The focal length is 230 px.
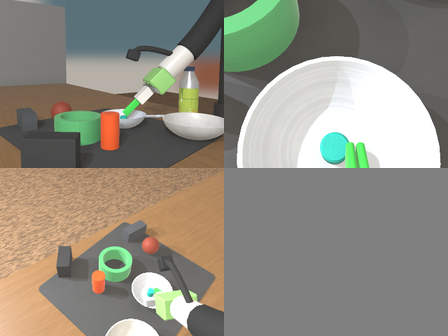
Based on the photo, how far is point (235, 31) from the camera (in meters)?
0.14

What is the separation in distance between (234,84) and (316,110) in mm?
69

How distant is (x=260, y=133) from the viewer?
14.4 cm

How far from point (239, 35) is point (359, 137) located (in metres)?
0.10

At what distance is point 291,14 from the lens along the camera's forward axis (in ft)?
0.57

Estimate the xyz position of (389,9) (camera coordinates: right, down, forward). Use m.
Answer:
(0.046, -0.065, 0.209)

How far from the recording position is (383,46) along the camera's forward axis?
0.19m

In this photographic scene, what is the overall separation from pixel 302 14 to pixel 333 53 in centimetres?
4.7

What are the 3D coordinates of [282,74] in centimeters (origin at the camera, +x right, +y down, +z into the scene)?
(-3.4, -0.6, 14.8)

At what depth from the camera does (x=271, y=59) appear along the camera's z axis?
0.605ft

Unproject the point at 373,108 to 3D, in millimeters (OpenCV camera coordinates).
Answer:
(26, 17, 164)

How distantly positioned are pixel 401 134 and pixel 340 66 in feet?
0.20

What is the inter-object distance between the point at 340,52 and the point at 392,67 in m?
0.04

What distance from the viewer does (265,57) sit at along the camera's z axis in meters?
0.18

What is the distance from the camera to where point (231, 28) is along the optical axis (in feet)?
0.46

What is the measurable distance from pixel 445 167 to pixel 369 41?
10.9 cm

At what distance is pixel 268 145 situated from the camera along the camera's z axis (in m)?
0.15

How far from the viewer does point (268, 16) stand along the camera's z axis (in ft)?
0.49
